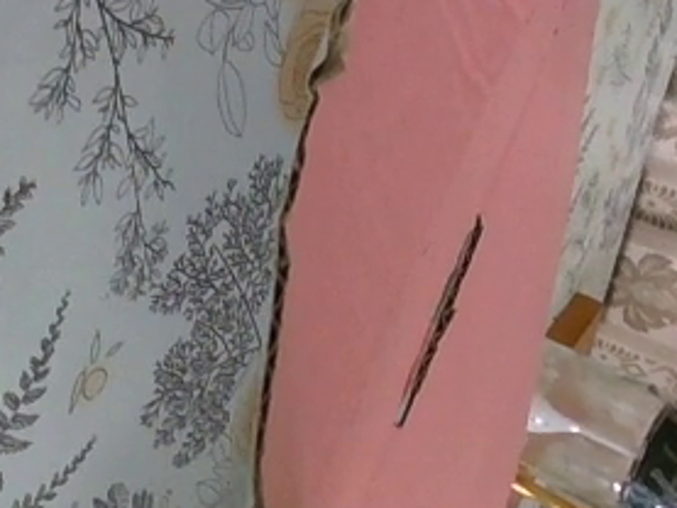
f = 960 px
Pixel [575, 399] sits 448 mm from the camera.
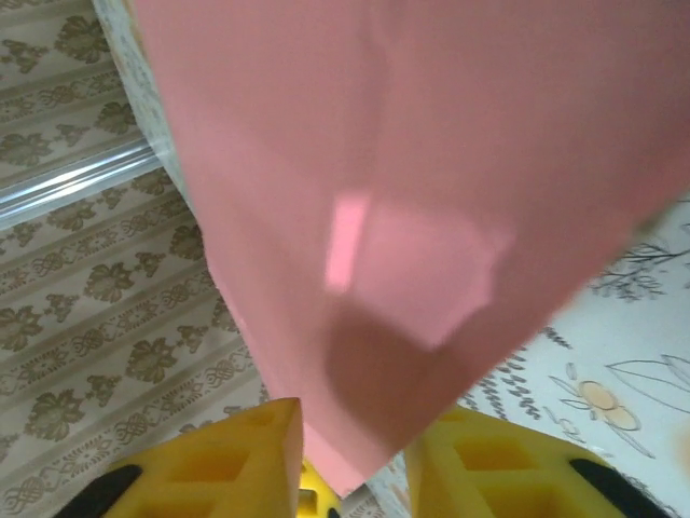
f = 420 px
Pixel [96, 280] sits 644 mm from the camera.
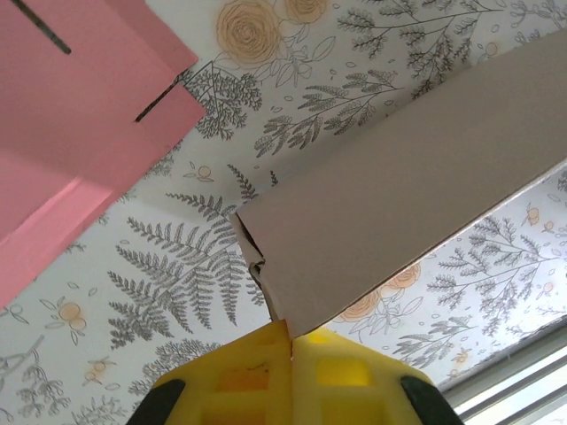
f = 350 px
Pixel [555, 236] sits 285 mm from the camera.
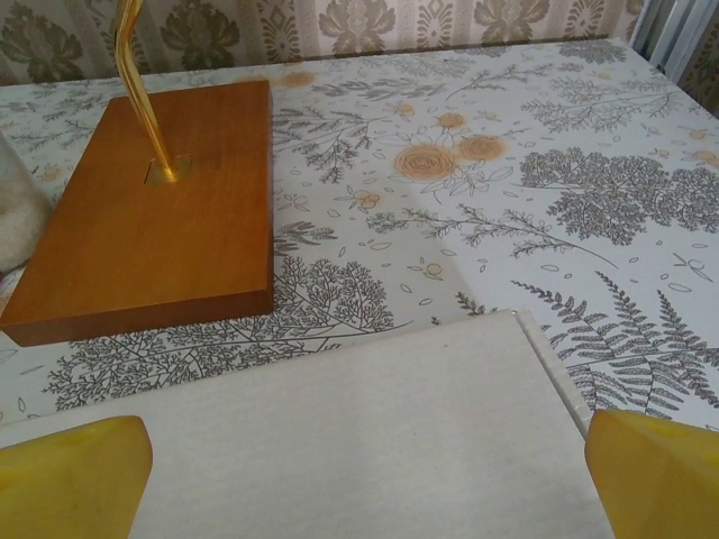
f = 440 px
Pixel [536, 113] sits 324 mm from the camera.
